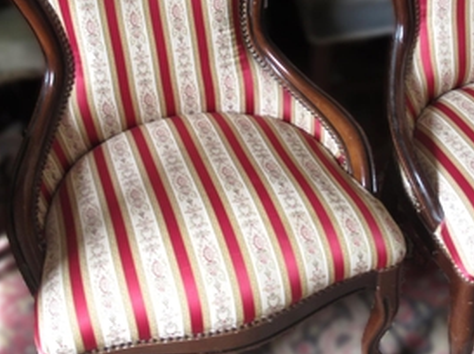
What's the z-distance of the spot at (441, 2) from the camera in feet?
Approximately 5.7 feet
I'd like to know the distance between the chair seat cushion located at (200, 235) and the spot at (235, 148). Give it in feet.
Approximately 0.7 feet
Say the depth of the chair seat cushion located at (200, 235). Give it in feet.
Approximately 4.9 feet
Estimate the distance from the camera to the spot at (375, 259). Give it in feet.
Approximately 5.2 feet
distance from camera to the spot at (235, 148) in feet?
Approximately 5.4 feet
